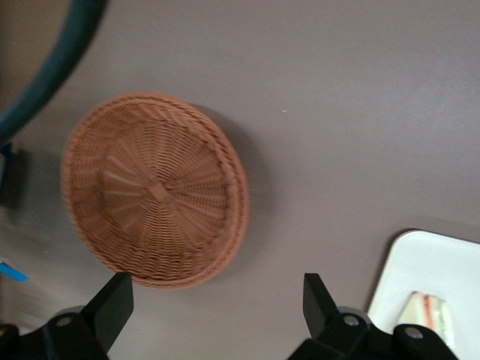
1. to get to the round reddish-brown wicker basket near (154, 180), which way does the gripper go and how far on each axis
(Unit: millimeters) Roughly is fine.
The hand-frame displacement from the fingertips to the round reddish-brown wicker basket is 124 millimetres to the left, 9 millimetres up and 298 millimetres forward.
